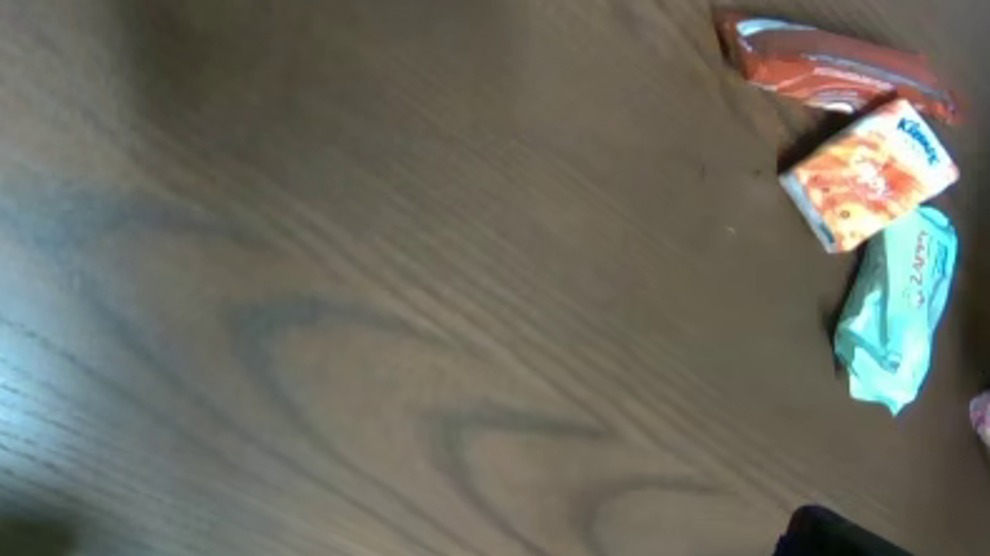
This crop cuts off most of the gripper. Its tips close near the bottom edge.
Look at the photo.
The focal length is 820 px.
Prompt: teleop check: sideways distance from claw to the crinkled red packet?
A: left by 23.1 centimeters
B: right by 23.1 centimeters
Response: B: right by 23.1 centimeters

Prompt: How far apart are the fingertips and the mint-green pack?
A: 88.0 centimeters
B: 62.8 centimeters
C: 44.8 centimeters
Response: C: 44.8 centimeters

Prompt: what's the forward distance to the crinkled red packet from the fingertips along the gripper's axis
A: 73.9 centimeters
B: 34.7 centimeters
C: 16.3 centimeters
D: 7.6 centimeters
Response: B: 34.7 centimeters

